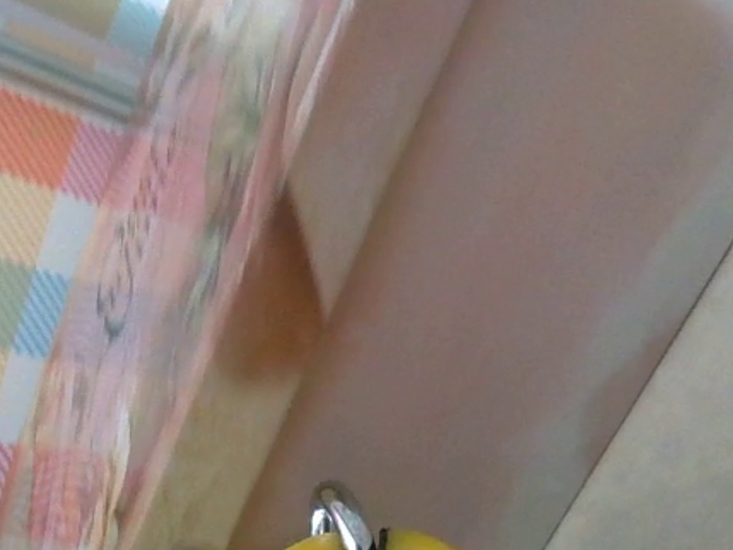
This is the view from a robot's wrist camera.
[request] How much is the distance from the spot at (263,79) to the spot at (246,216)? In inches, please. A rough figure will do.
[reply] 1
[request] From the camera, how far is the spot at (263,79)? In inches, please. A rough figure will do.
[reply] 4
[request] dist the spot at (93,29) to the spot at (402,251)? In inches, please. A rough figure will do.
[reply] 26
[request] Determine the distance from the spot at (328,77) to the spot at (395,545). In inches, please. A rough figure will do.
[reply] 2
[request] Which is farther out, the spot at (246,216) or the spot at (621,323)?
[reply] spot at (621,323)
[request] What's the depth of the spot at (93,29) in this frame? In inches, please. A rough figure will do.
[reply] 26
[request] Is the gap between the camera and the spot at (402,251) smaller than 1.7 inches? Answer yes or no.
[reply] no
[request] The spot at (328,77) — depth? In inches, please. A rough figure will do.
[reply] 3
